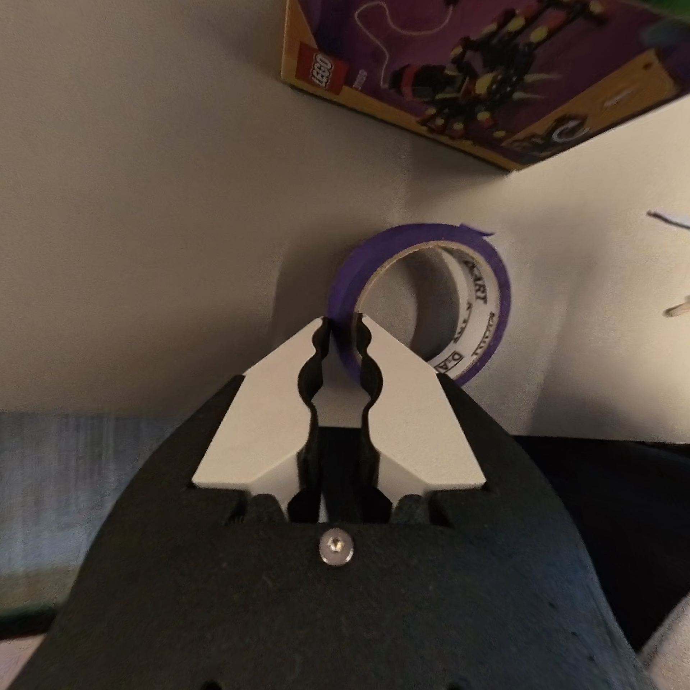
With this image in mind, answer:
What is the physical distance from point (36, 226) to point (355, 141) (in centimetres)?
14.7

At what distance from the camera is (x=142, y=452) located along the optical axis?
0.881 m

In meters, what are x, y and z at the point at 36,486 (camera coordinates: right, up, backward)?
(-0.880, -0.403, -0.825)

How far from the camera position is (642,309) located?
23.3 cm

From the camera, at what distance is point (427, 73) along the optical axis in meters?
0.113

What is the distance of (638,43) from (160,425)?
1.073 m

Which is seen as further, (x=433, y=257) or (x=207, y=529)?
(x=433, y=257)

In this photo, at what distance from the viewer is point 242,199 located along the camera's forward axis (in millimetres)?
140

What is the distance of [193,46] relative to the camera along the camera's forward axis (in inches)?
4.77

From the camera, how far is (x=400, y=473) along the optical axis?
0.067m

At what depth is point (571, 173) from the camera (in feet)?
0.608

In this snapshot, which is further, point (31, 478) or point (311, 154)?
point (31, 478)

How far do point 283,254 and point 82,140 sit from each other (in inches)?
3.55

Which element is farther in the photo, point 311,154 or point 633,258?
point 633,258

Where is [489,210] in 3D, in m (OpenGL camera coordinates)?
(0.088, 0.082, -0.176)

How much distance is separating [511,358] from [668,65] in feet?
0.504

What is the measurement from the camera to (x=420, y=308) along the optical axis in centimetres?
18.0
